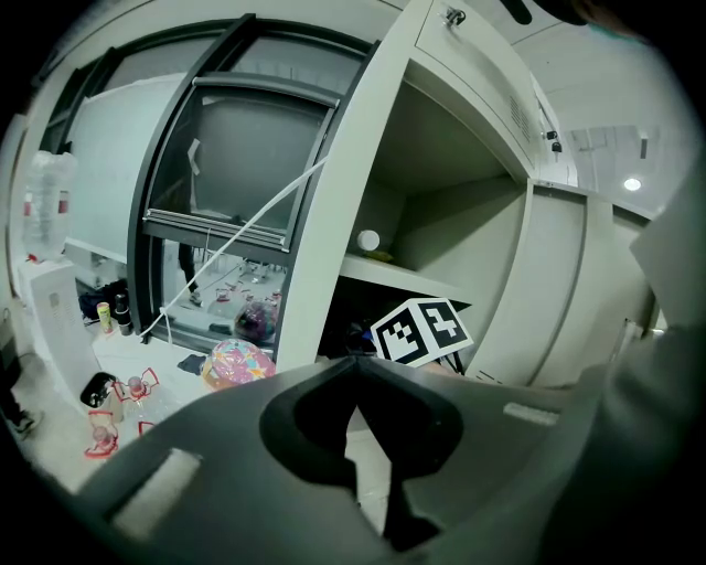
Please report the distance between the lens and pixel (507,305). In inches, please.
7.5
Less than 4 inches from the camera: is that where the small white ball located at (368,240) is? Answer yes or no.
no
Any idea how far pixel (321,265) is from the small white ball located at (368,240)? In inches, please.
6.3
